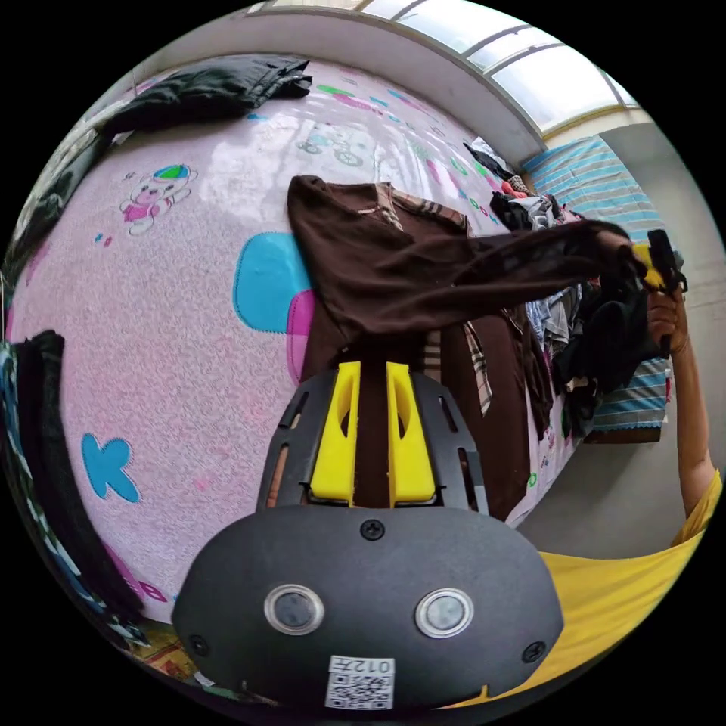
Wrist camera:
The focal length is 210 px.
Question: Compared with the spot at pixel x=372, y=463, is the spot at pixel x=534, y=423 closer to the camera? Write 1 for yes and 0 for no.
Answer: 0

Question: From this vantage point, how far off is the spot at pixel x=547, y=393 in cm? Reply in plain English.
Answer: From the lens, the spot at pixel x=547, y=393 is about 51.9 cm away.

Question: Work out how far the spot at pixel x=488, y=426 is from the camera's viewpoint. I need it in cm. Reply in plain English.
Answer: In this image, the depth of the spot at pixel x=488, y=426 is roughly 35.8 cm.

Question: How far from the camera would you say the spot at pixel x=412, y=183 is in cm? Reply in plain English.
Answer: In camera coordinates, the spot at pixel x=412, y=183 has a depth of 36.5 cm.

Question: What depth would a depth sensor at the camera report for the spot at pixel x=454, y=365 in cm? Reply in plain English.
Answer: The spot at pixel x=454, y=365 has a depth from the camera of 32.4 cm.

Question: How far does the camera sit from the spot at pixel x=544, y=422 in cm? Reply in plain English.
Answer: The spot at pixel x=544, y=422 is at a depth of 50.2 cm.

